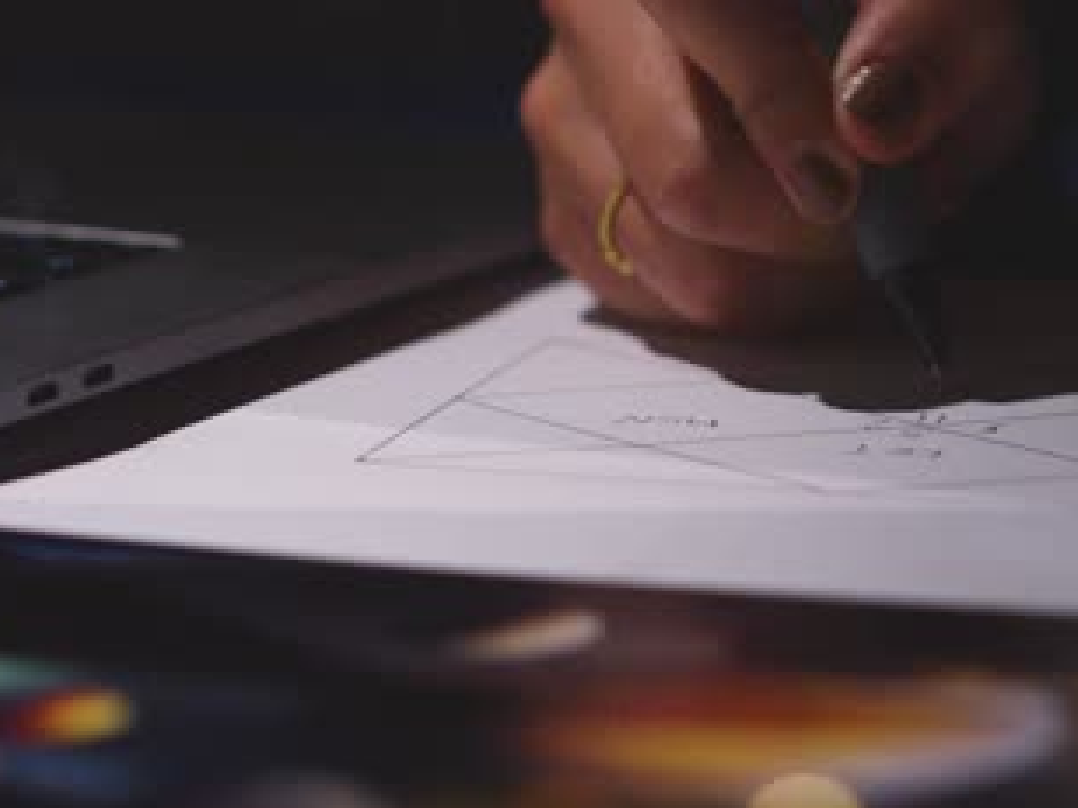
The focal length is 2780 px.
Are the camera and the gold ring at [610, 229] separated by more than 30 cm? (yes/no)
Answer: Yes.
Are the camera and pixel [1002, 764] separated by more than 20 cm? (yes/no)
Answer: Yes.
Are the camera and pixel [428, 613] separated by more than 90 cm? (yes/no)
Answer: No.
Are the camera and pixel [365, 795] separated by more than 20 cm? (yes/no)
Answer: Yes.
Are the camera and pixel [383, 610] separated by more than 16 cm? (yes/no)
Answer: Yes.
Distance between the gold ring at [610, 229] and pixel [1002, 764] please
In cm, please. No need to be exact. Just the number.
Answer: 22
